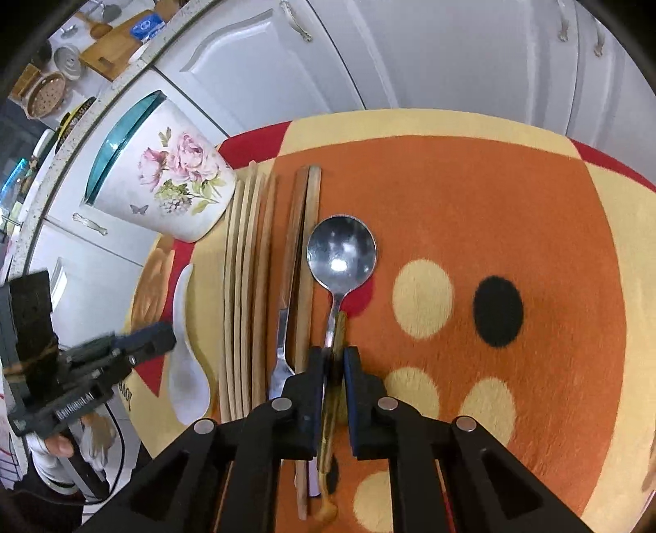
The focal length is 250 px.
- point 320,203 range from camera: 0.17 meters
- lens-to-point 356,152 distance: 0.17 meters
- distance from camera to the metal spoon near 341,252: 0.14 meters
